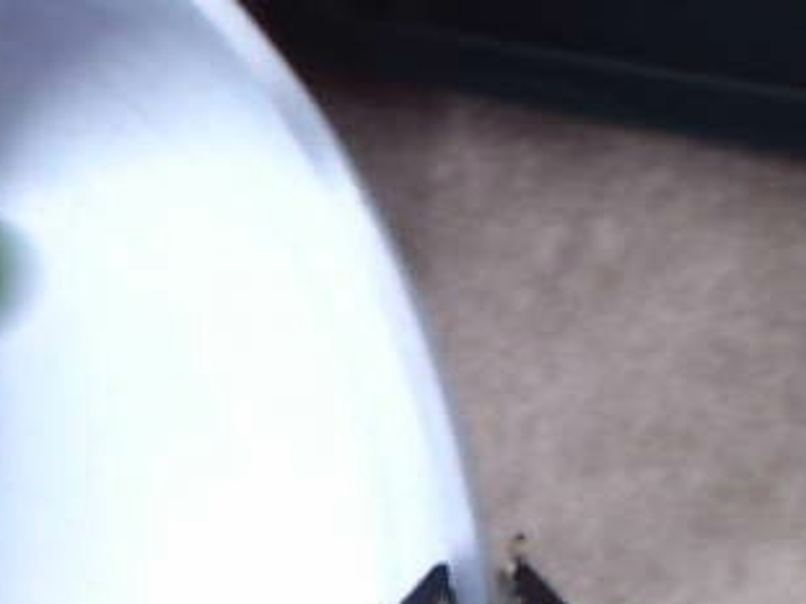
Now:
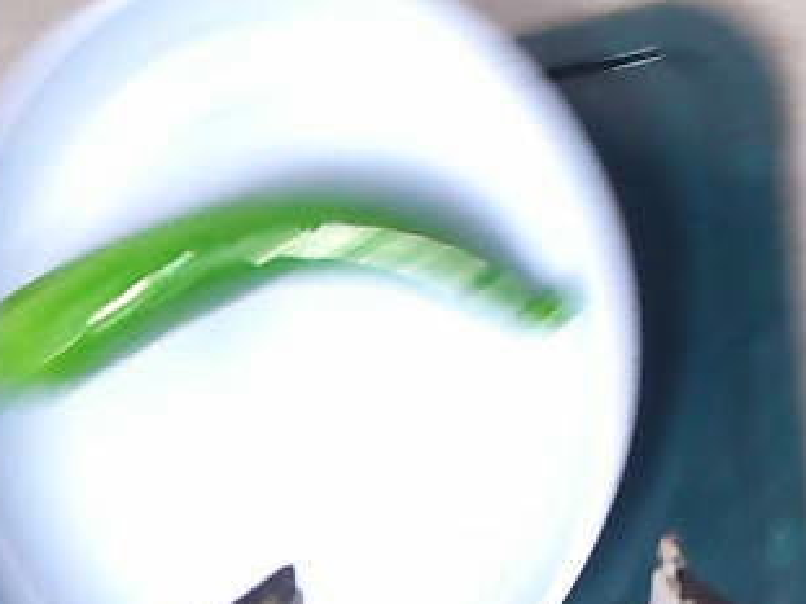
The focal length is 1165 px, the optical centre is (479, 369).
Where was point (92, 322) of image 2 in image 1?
out of view
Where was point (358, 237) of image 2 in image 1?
out of view
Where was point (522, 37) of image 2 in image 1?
out of view
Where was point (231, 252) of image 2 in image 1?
out of view
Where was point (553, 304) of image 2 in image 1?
out of view
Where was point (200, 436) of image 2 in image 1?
out of view
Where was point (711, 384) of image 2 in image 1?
out of view
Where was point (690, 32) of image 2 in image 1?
out of view
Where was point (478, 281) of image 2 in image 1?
out of view
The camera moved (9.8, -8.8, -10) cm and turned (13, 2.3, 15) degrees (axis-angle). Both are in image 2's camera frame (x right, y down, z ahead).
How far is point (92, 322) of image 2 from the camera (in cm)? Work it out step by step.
Same point in image 1: out of view, so can't triangulate
Depth by eye ≈ 29.3 cm
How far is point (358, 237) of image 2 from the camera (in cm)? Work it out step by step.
Same point in image 1: out of view, so can't triangulate
Depth by eye ≈ 27.0 cm
